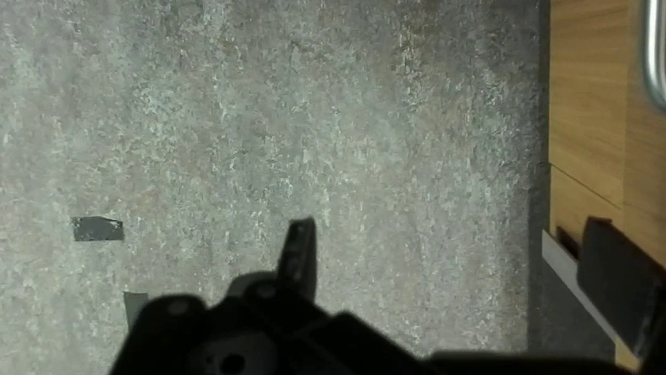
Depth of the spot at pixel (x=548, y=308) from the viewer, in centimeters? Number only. 94.7
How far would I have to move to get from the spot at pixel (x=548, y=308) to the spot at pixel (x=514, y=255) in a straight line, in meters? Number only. 0.126
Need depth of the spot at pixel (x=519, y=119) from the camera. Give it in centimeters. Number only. 86.1
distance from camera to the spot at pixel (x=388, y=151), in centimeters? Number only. 89.5
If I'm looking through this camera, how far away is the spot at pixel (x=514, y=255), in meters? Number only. 0.925
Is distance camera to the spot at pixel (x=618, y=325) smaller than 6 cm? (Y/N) N.
